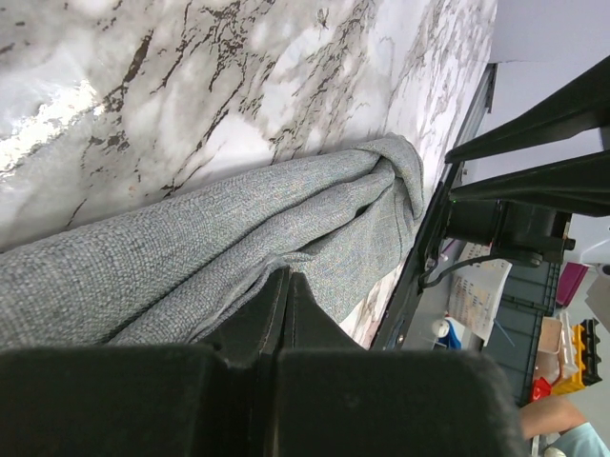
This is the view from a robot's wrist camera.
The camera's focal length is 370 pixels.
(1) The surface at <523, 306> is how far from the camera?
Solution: 237.0 centimeters.
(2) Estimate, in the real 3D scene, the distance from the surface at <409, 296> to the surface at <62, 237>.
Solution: 41.9 centimeters.
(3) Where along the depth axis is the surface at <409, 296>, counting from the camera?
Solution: 44.9 centimeters.
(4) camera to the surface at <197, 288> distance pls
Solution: 10.0 centimeters.
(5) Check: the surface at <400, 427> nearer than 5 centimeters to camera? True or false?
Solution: True.
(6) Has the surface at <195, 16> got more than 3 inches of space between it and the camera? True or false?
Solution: True.
